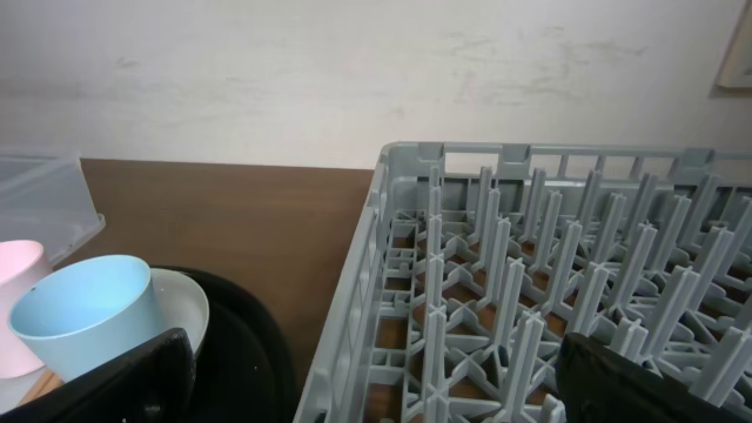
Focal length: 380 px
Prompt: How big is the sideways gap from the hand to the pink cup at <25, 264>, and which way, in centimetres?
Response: 26.4 centimetres left.

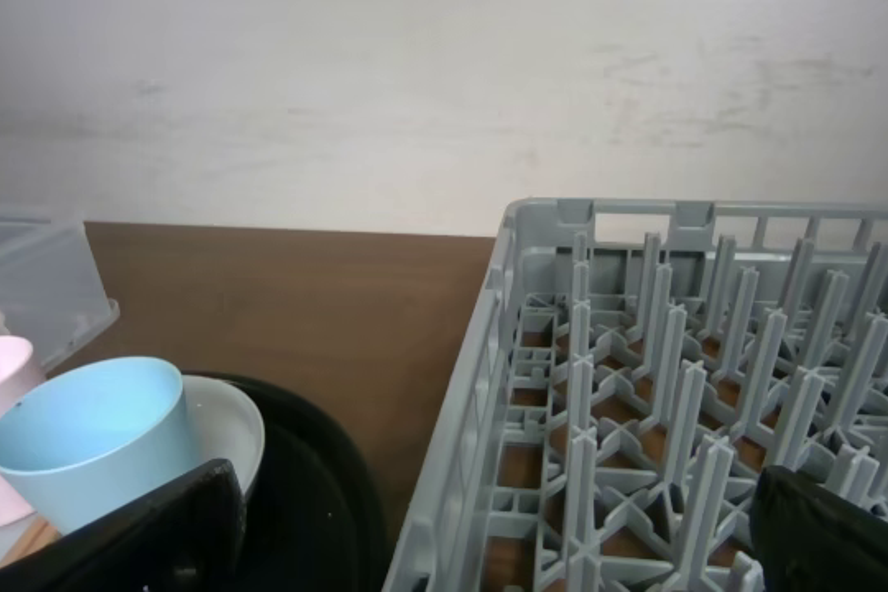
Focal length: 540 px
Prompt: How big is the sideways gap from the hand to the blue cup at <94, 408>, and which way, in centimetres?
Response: 20.1 centimetres left.

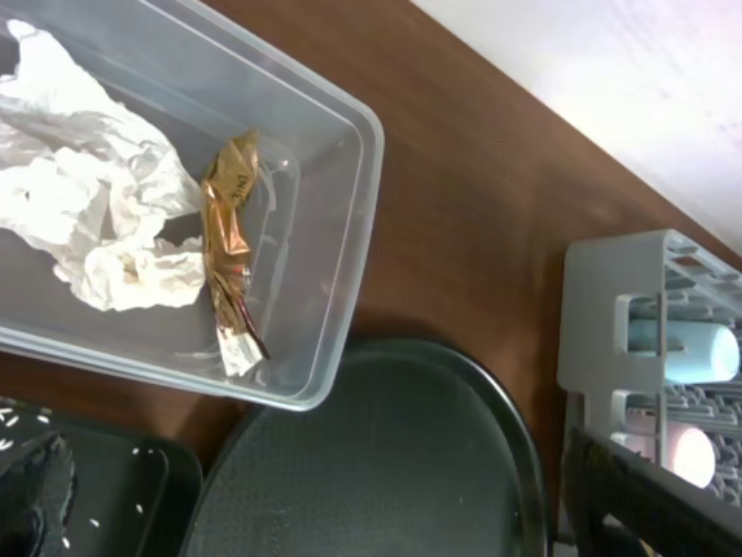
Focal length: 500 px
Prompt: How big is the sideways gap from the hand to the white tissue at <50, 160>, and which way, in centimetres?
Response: 14.2 centimetres left.

